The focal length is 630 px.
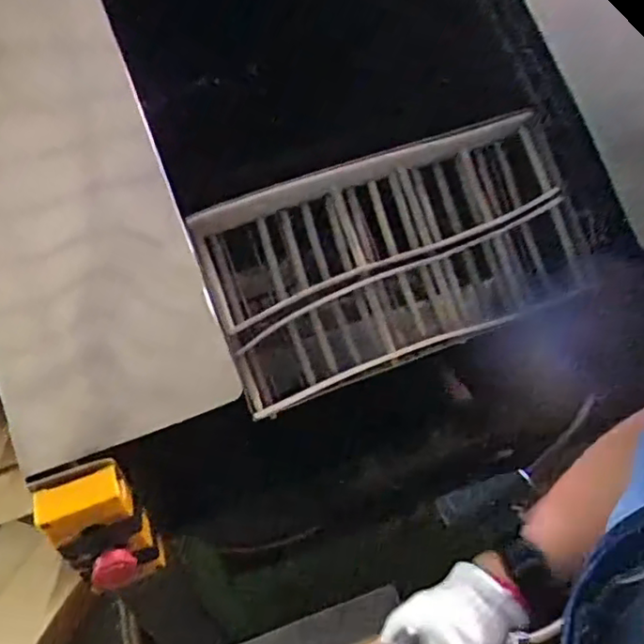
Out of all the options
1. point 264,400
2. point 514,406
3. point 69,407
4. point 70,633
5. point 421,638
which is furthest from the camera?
point 70,633

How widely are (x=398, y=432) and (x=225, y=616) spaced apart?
30.5 centimetres

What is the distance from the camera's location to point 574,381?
0.79 m

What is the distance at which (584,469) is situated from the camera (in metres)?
0.50

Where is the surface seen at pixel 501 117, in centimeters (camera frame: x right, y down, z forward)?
(21.0, -23.9, 73.9)

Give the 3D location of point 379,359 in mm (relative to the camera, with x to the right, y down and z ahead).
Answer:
(63, 41, 693)

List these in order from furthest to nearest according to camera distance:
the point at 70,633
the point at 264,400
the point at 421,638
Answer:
the point at 70,633 → the point at 264,400 → the point at 421,638

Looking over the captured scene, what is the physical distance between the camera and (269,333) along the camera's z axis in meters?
0.68

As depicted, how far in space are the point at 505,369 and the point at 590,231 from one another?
0.645 ft

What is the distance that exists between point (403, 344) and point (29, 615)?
1.02 m

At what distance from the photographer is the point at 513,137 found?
765 mm

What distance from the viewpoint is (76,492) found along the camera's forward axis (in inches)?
21.16

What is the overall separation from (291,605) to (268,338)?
320 millimetres

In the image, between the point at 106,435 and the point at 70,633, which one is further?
the point at 70,633

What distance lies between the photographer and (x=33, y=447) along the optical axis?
55.4 cm

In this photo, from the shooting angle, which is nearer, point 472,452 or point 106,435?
point 106,435

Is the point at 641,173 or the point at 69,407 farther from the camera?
the point at 641,173

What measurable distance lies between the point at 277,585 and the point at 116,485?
11.14 inches

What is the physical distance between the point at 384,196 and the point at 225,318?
0.849 ft

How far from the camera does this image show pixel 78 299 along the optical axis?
0.54 m

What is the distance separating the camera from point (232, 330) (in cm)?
66.8

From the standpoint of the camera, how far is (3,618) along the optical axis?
134.2 cm

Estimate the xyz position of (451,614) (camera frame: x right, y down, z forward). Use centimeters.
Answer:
(8.7, 19.8, 42.7)
